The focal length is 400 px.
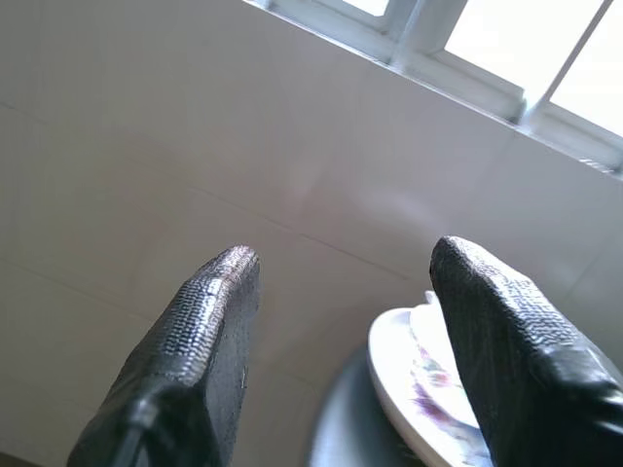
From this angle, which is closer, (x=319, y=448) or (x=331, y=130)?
(x=319, y=448)

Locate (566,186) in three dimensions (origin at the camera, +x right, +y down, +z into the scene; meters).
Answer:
(0.310, -0.052, 0.481)

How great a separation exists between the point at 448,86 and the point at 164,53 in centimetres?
35.9

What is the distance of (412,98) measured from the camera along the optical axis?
17.95 inches

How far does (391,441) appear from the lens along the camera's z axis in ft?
0.88

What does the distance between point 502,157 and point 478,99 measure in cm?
10.1

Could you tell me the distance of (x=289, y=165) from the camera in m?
0.50

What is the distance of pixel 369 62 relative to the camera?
44.5 centimetres

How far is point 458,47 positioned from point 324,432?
48.3 cm

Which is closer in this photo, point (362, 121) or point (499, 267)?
point (499, 267)

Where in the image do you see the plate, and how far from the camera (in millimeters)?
(419, 390), 300 millimeters

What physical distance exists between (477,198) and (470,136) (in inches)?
3.12

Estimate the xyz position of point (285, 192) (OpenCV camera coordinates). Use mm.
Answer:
(-35, -48, 518)

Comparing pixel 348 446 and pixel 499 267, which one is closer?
pixel 499 267

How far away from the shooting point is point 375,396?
11.87 inches

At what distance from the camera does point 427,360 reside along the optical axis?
0.33 metres

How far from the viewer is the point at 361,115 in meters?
0.47

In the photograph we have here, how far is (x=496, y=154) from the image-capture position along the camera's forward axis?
472mm
